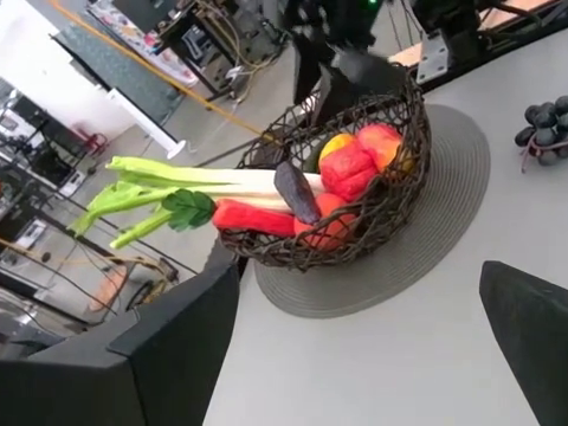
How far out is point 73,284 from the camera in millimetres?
3248

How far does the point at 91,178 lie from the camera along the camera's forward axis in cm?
620.4

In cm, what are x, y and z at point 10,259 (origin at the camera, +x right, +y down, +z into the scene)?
(-174.2, 30.0, 262.3)

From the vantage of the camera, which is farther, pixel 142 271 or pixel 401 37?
pixel 142 271

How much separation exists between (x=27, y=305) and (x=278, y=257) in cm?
309.9

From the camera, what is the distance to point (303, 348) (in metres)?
0.436

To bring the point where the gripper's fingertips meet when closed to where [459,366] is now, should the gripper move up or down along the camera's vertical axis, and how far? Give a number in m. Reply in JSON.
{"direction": "down", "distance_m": 0.110}

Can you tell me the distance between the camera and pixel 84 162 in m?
6.078

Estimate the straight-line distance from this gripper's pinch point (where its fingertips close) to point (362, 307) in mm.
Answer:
324

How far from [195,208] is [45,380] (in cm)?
44.4

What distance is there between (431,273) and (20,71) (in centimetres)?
655.4

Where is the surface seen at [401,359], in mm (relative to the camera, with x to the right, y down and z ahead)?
(111, 137, 348)

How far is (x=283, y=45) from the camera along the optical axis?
190.11 inches

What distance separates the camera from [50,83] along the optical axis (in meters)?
5.633

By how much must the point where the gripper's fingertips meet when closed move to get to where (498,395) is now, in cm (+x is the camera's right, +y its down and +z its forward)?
(14.3, 12.0, 16.7)

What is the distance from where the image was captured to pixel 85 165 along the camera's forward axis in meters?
6.098

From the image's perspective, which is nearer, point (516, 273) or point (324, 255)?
point (516, 273)

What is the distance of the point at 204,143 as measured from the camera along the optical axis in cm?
441.9

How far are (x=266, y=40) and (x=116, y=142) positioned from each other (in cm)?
315.7

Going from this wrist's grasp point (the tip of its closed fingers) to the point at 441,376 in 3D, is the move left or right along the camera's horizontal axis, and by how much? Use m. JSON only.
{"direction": "right", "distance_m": 0.113}

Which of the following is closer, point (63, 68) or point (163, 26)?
point (163, 26)

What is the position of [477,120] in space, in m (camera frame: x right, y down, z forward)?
(0.250, -0.120, 0.471)

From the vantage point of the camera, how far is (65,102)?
576.3 cm

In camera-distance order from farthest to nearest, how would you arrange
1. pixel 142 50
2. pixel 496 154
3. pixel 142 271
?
pixel 142 50 → pixel 142 271 → pixel 496 154

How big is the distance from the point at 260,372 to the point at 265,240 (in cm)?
17.6

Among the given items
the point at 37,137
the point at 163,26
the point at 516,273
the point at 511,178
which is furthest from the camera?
the point at 37,137

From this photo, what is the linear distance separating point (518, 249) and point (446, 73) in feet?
1.088
